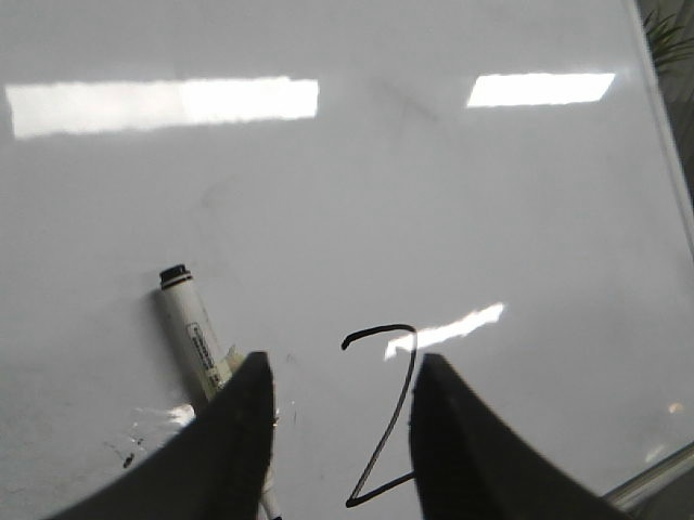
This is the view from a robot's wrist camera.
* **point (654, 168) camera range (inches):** 20
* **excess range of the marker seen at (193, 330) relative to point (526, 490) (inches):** 8
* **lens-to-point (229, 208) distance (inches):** 11
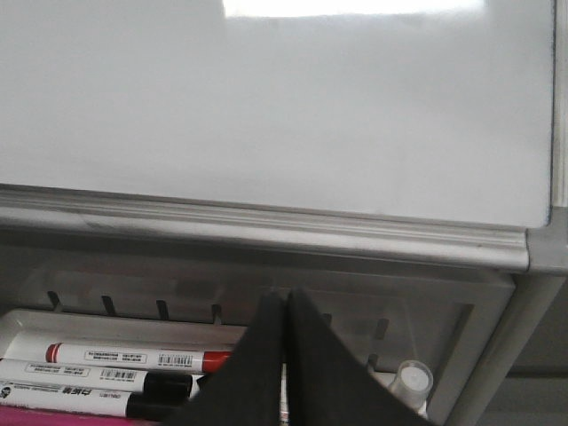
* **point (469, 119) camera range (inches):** 9
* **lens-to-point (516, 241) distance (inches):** 9
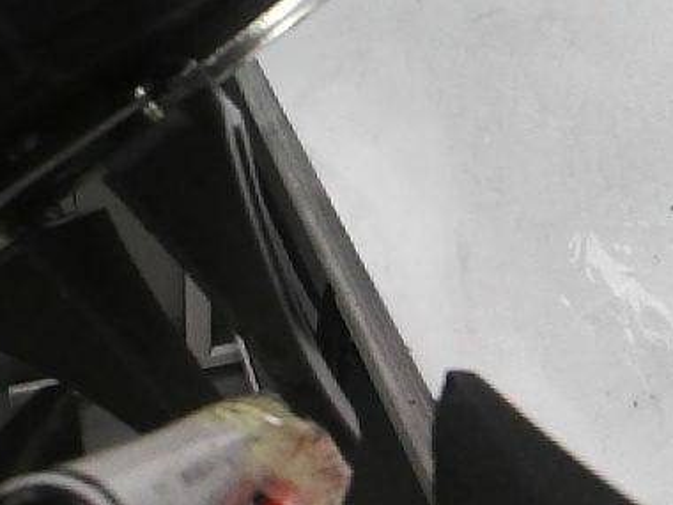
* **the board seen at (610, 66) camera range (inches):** 15
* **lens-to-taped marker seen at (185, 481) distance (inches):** 3
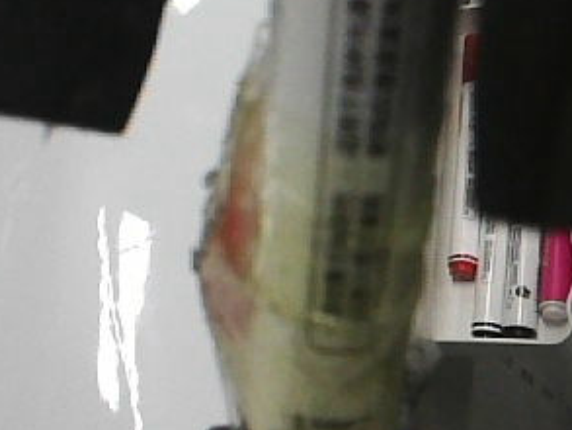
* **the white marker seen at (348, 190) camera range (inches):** 3
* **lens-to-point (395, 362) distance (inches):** 3
